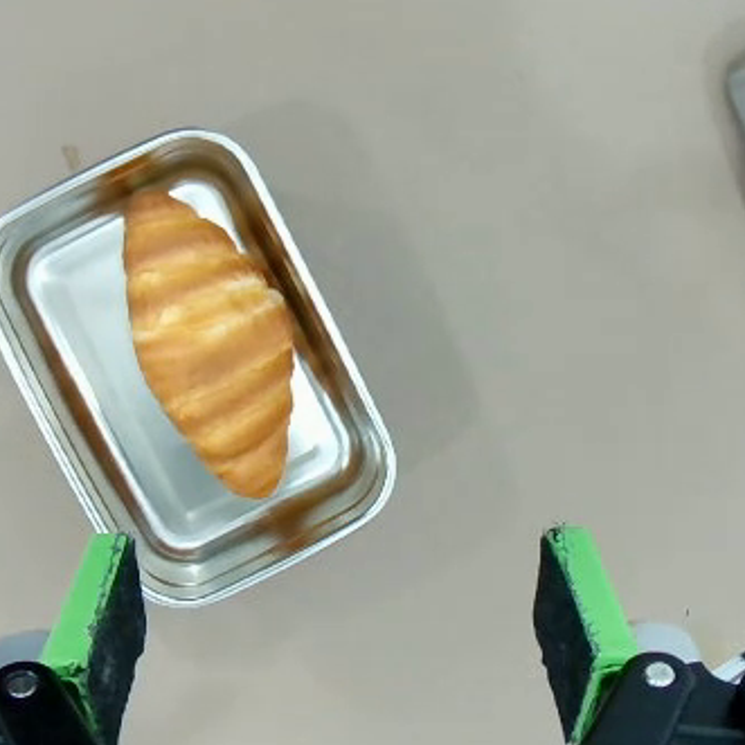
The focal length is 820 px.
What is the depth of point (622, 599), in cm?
41.1
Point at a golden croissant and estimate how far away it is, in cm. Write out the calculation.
Position in the image: (210, 340)
Opposite edges: (202, 216), (226, 488)
Size in the image = sqrt((226 - 202)**2 + (488 - 216)**2) = 273 px
Physical size ~ 12.1 cm
Depth = focal length * physical size / size in the image = 820 * 12.1 / 273 = 36.3 cm
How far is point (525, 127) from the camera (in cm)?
39.8
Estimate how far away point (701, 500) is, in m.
0.421
